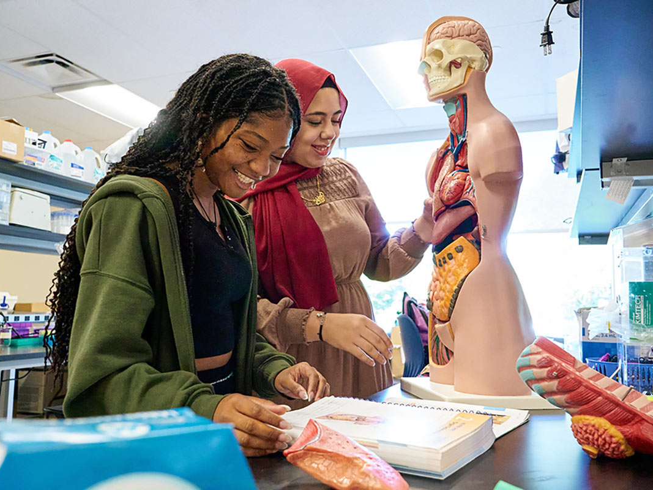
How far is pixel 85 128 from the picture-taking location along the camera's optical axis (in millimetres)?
5577

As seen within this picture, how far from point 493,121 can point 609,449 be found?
32.2 inches

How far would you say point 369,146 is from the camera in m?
6.06

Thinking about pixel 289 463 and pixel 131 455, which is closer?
pixel 131 455

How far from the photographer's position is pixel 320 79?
1.44 m

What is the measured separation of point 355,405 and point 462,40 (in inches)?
38.8

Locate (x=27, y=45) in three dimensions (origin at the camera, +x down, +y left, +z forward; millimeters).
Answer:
(-1380, 2069, 3868)

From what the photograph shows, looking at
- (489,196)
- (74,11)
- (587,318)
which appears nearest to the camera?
(489,196)

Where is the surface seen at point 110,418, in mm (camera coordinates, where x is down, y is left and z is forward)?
(108, 135, 347)

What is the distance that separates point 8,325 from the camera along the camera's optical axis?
11.9 ft

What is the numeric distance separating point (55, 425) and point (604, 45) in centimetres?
85

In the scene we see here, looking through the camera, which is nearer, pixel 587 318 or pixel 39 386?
pixel 587 318

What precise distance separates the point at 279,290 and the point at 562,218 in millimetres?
4505

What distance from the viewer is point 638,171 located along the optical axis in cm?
137

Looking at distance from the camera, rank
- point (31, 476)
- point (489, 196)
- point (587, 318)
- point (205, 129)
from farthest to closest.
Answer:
point (587, 318)
point (489, 196)
point (205, 129)
point (31, 476)

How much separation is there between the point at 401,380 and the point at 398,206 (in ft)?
14.4

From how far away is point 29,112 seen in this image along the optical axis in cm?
511

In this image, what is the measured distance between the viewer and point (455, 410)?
1007mm

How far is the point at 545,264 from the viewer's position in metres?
5.22

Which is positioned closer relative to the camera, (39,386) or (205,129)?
(205,129)

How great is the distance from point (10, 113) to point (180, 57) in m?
2.10

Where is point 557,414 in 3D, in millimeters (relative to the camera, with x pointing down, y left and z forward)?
(347, -472, 1128)

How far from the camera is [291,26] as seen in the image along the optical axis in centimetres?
367
